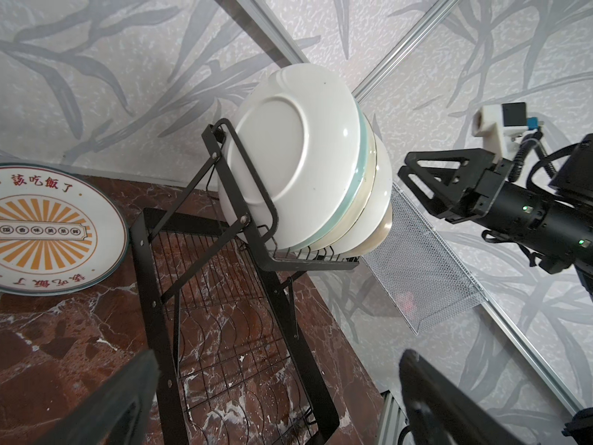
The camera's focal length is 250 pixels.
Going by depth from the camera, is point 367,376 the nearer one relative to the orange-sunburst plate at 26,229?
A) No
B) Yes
A
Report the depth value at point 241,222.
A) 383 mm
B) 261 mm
B
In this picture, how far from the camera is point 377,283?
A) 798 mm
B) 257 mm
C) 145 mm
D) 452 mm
A
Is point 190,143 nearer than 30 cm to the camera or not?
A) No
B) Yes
A
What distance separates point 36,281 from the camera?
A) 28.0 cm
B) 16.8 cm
A
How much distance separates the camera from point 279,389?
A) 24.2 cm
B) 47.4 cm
B
